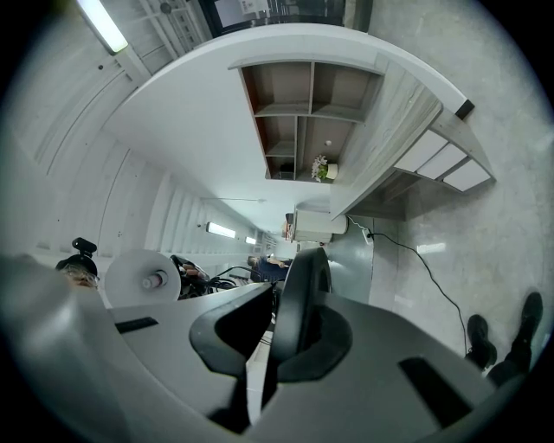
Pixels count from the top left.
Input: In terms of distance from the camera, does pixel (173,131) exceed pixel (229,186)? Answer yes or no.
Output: No
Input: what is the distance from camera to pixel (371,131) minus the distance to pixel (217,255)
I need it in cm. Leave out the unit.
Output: -274.0
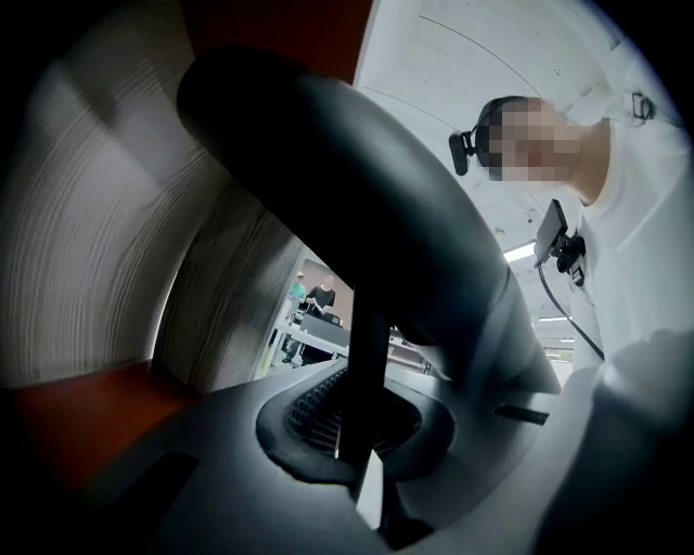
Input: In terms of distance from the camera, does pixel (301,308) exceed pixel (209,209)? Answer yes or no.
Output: Yes
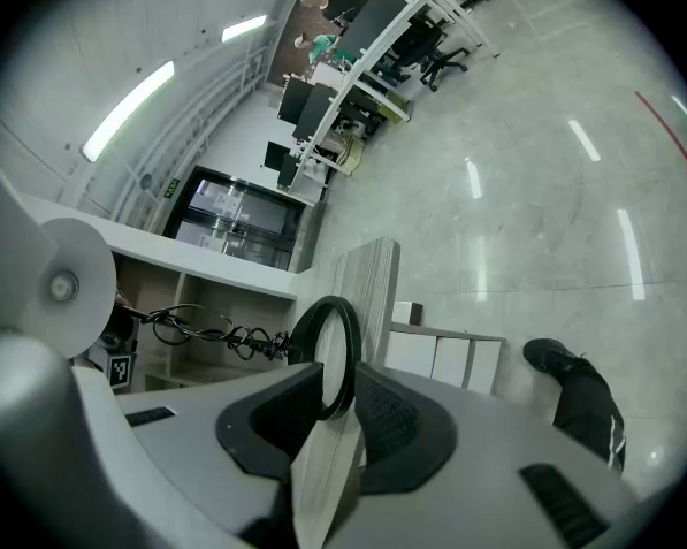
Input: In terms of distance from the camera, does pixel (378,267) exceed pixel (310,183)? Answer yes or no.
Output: No
